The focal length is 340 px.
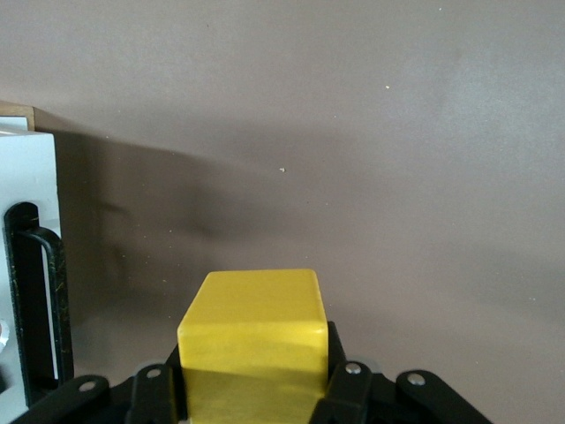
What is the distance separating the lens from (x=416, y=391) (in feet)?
0.330

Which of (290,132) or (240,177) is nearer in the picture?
(290,132)

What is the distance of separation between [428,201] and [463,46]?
5.76 inches

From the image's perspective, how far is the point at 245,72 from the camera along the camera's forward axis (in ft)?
1.169

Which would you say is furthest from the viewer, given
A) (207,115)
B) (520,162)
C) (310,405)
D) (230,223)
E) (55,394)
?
(230,223)

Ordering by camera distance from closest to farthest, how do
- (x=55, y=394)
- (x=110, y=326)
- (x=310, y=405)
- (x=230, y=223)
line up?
(x=55, y=394) → (x=310, y=405) → (x=230, y=223) → (x=110, y=326)

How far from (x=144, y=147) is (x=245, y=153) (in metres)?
0.127

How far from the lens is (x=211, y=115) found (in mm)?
377

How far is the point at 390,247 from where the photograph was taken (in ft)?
1.212

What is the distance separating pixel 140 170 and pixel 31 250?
0.157m

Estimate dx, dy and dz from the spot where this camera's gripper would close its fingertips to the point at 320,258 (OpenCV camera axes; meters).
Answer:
(0.051, -0.008, 0.227)

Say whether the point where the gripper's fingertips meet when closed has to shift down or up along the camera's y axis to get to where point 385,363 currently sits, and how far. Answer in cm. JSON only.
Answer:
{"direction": "down", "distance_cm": 12.0}

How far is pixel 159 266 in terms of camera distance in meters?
0.444

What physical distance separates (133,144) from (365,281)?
12.45 inches

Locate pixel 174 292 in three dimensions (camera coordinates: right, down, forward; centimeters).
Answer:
(-14.5, 10.5, 44.9)

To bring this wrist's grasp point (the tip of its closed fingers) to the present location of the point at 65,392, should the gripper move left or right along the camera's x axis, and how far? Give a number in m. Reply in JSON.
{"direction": "left", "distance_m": 0.055}

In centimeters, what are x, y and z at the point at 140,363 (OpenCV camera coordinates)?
(-21.1, 22.0, 49.7)

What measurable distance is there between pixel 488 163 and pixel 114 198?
0.428m

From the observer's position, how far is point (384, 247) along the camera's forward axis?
371mm

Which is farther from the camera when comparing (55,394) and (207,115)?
(207,115)

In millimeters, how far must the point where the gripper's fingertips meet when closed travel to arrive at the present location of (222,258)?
265

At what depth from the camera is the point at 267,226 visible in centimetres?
39.6

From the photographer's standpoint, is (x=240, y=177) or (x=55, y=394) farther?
(x=240, y=177)

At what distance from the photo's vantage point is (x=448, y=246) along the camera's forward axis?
0.356 m

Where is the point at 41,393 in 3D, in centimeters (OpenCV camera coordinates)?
(-22.8, 16.9, 31.9)

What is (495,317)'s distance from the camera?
36.3 centimetres

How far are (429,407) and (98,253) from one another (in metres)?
0.470
